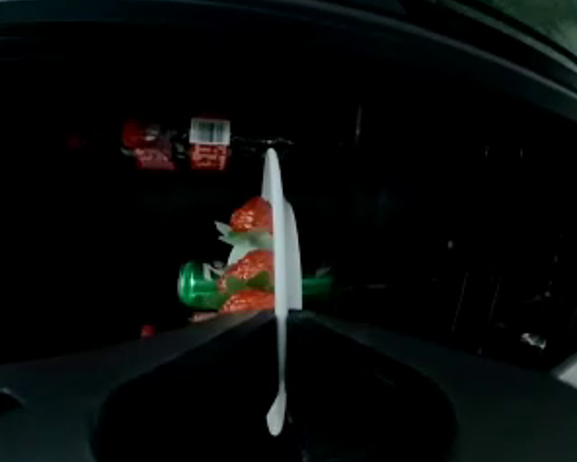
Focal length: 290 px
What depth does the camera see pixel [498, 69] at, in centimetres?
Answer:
11.3 cm
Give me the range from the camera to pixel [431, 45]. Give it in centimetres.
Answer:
10.2 cm
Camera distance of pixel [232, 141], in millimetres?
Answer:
226 mm
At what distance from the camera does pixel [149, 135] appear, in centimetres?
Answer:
22.2 cm
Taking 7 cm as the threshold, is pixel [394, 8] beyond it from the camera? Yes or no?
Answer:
yes
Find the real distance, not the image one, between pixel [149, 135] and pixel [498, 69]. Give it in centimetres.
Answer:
24.7 cm
